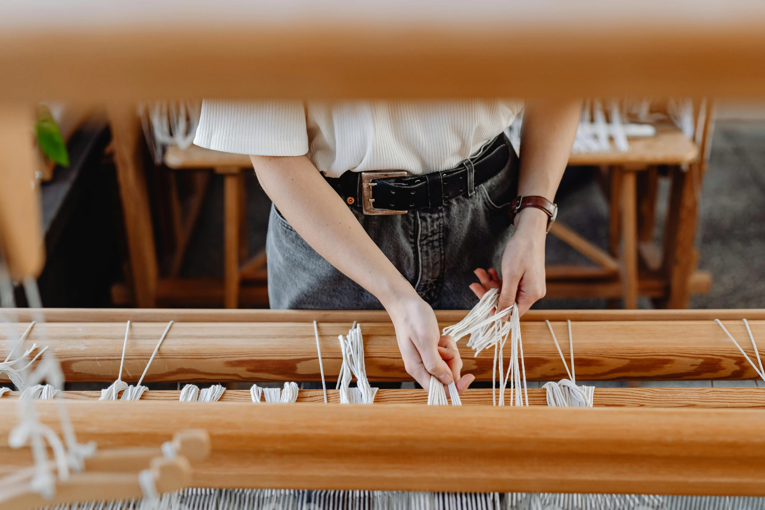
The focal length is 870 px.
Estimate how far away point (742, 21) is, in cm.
74.7
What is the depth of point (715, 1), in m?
0.745
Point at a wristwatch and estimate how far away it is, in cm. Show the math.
Position in the image: (535, 203)
Opposite edges: (511, 202), (557, 213)
Size in pixels = √((557 - 511)² + (213 - 202)²) = 47 px
Real size ≈ 9.1 cm
Distance from the camera = focal length × real size / size in pixels = 870 × 9.1 / 47 = 168.4 cm
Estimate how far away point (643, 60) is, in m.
0.756
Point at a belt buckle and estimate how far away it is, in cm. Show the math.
Position in the image: (368, 192)
Opposite edges: (372, 215), (380, 171)
Size in pixels = √((380 - 372)² + (215 - 171)²) = 45 px
Real size ≈ 8.2 cm
Distance from the camera = focal length × real size / size in pixels = 870 × 8.2 / 45 = 158.5 cm
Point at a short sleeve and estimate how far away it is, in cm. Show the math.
Position in the image: (253, 127)
Opposite edges: (200, 124), (307, 131)
Size in pixels = √((307 - 200)² + (131 - 124)²) = 107 px
Real size ≈ 17.6 cm
Distance from the camera = focal length × real size / size in pixels = 870 × 17.6 / 107 = 143.1 cm
